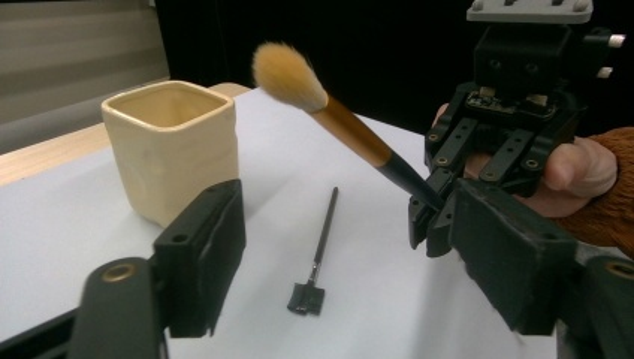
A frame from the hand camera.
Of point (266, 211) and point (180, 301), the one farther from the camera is point (266, 211).
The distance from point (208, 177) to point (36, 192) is 0.19 m.
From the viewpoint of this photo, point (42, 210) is 0.30 m away.
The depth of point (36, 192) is 0.32 m.
